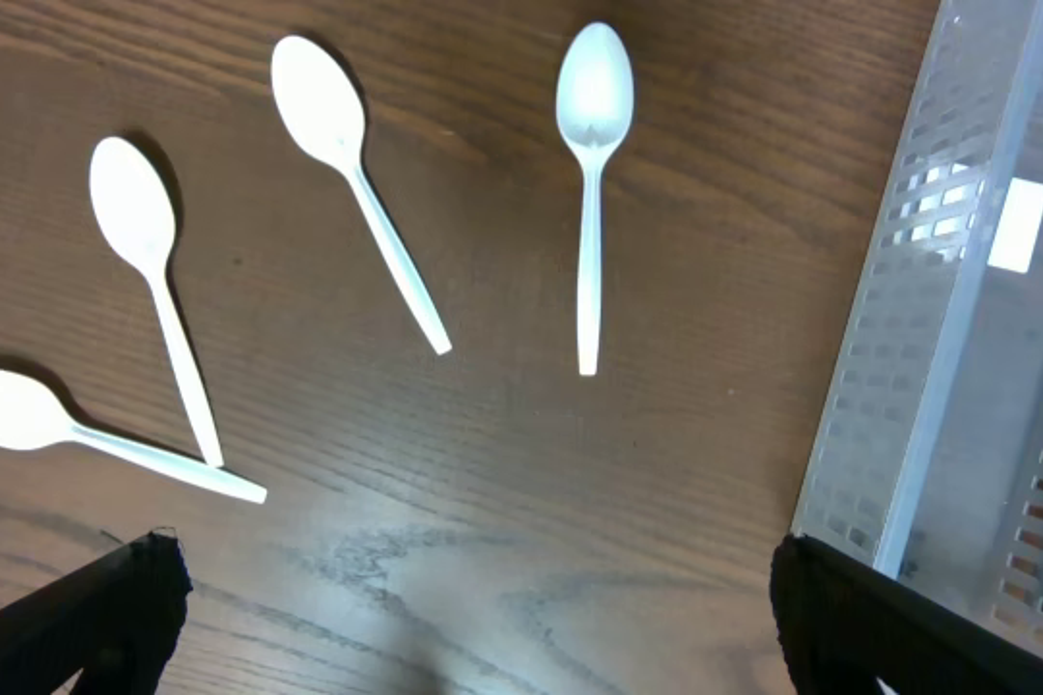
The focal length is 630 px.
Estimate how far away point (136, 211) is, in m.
0.31
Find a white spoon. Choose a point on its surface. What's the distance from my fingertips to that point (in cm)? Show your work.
Where the fingertips would meet: at (466, 570), depth ≈ 9.5 cm
White spoon: at (130, 199), depth ≈ 30.6 cm
Ahead = object depth - fingertip depth = 30.6 - 9.5 = 21.1 cm
Right of the fingertips ≈ -16.7 cm
Down from the fingertips ≈ -10.7 cm
Total distance = √(ahead² + right² + down²) = √(21.1² + (-16.7)² + (-10.7)²) = 29.0 cm
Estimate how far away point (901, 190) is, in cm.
30.0
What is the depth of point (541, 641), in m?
0.32
